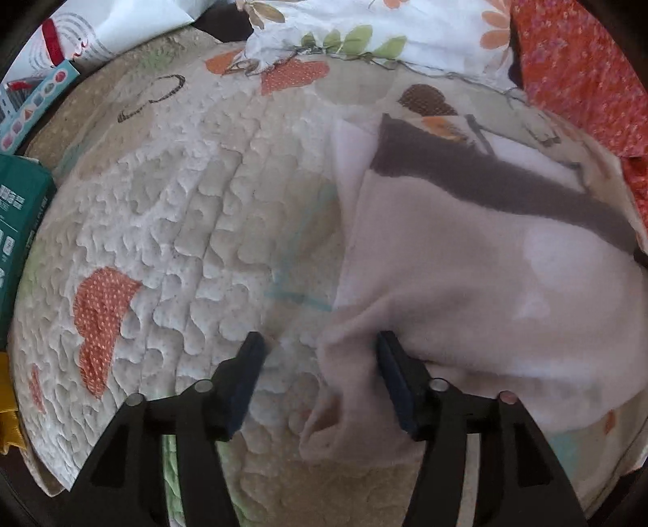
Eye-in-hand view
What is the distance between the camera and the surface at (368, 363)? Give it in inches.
about 4.3 inches
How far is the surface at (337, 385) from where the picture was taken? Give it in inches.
about 4.2 inches
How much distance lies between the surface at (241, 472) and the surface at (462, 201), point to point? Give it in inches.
about 8.2 inches
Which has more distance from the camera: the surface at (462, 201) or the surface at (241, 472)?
the surface at (462, 201)
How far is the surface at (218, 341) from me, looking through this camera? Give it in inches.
about 4.9 inches
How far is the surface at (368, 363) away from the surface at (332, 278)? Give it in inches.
about 2.1 inches
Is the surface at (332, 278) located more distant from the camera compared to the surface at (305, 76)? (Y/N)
N
